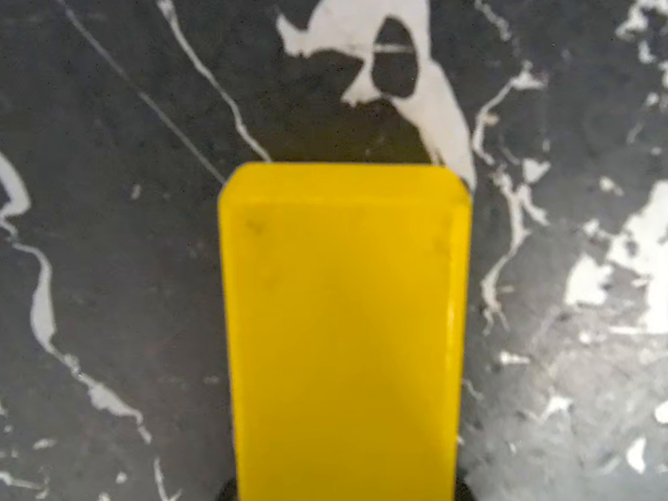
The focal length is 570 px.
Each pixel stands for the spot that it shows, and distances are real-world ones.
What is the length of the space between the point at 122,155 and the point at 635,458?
0.089 m

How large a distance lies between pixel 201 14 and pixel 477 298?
0.172 ft

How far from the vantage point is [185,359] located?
0.091m

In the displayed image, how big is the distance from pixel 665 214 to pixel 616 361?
0.022 metres

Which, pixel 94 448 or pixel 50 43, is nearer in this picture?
pixel 50 43

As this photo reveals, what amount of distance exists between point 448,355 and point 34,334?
0.063m

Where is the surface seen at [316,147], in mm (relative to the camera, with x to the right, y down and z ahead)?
(-2, -13, 76)

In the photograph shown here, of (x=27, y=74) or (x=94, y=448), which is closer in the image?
(x=27, y=74)

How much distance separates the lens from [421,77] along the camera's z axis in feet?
0.235

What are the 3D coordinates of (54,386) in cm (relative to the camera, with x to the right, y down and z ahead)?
(-4.4, 2.0, 9.4)

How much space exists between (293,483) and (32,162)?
54mm

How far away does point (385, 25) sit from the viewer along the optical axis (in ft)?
0.228

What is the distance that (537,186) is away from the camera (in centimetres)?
7.6

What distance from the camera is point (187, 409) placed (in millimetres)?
94

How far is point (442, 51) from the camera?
7.0cm

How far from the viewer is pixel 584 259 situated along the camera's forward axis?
0.080m

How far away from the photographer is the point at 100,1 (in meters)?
0.071

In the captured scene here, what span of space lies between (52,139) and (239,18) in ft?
0.101

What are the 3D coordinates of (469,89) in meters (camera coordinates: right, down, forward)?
(0.017, -0.020, 0.072)

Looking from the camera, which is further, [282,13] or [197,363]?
[197,363]

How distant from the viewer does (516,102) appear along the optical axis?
7.2 cm
